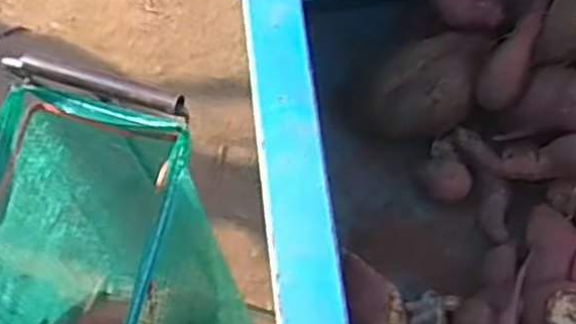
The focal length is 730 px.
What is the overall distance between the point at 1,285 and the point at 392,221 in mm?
389

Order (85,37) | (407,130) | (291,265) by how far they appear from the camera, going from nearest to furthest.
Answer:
(291,265), (407,130), (85,37)

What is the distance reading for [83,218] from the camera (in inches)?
34.82

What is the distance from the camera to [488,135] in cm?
69.5

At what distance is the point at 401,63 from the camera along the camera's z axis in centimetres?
70.3

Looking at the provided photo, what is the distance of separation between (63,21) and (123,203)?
2.428ft

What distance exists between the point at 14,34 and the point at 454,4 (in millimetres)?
1096

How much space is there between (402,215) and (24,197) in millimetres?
373

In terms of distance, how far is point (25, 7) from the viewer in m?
1.558

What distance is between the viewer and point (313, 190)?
41.4 centimetres

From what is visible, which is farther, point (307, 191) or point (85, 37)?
point (85, 37)

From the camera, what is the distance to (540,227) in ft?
2.131

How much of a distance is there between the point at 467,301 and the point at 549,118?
18.0cm

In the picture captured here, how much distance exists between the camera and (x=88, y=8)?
1548 millimetres

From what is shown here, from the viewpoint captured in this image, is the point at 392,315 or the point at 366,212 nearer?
the point at 392,315

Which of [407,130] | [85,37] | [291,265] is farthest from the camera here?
[85,37]

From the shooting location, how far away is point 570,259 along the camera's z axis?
2.066ft

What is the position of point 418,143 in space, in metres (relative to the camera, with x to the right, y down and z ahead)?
(0.132, -0.018, 0.727)

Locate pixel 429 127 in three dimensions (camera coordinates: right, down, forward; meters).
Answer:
(0.140, -0.034, 0.706)

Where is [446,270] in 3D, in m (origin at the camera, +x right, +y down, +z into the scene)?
(0.149, 0.101, 0.678)

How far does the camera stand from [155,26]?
4.963 ft

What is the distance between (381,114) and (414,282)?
16.4cm

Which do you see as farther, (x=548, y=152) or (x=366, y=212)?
(x=366, y=212)
